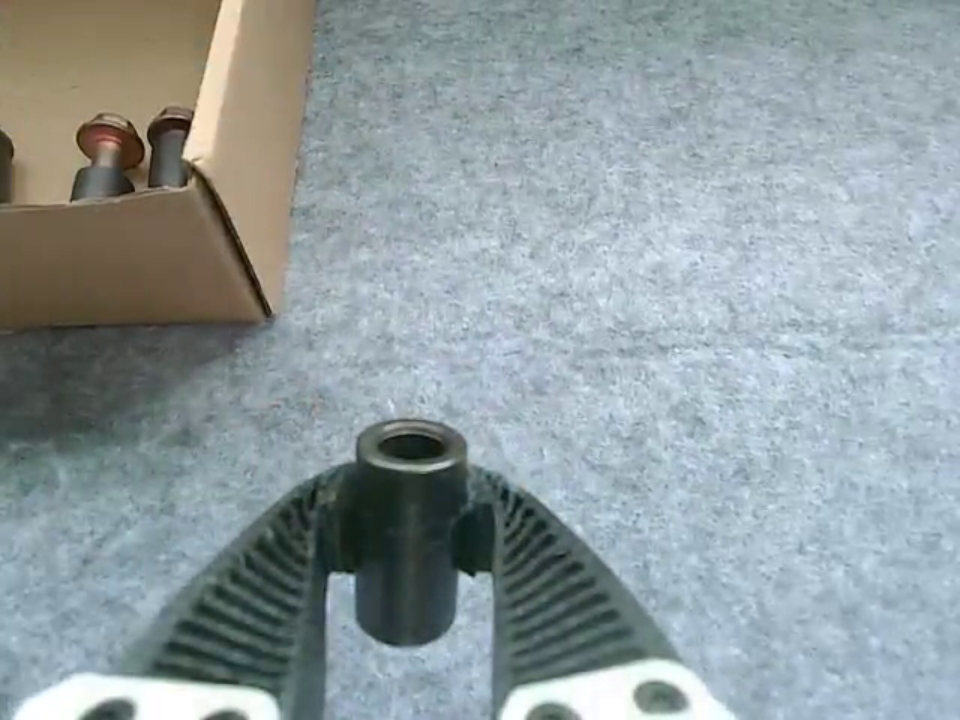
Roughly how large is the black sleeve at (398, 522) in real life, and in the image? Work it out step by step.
Real size: about 3.8 cm
Opposite edges: (384, 643), (410, 419)
Size in the image = sqrt((410 - 384)^2 + (643 - 419)^2) = 226 px
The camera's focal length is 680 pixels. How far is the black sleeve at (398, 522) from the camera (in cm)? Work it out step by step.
Distance = focal length * real size / size in the image = 680 * 3.8 / 226 = 11.4 cm
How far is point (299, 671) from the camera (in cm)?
8.1
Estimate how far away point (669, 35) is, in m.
0.263
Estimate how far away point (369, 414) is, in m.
0.185
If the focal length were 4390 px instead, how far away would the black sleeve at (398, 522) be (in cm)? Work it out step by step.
Distance = focal length * real size / size in the image = 4390 * 3.8 / 226 = 73.8 cm
